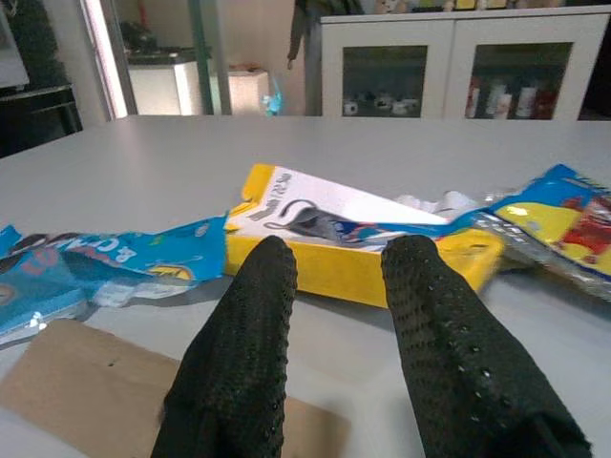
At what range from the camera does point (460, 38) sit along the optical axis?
995 millimetres

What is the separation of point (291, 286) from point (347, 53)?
1.091 meters

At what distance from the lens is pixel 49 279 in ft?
0.747

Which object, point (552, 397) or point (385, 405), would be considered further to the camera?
point (385, 405)

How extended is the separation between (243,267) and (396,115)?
44.44 inches

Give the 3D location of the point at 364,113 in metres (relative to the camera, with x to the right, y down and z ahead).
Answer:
(0.160, -0.341, 1.137)

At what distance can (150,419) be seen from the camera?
155 mm

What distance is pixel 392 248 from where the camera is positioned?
0.312 ft

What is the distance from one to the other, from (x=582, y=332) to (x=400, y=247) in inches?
6.32

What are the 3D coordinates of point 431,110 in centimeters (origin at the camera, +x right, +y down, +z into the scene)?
(34.3, -33.5, 108.6)

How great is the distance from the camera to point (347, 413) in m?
0.157

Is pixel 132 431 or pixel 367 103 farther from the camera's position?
pixel 367 103

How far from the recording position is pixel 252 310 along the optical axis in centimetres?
6.9

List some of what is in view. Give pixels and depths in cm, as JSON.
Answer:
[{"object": "brown card", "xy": [106, 382], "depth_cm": 17.1}, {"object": "yellow wrapper", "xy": [551, 221], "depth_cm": 24.0}, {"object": "blue wrapper", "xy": [86, 271], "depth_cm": 23.5}]

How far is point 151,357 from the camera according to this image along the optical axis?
0.595ft

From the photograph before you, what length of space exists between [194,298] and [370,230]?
4.66 inches

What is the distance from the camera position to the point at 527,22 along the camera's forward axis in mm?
954

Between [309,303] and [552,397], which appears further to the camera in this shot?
[309,303]
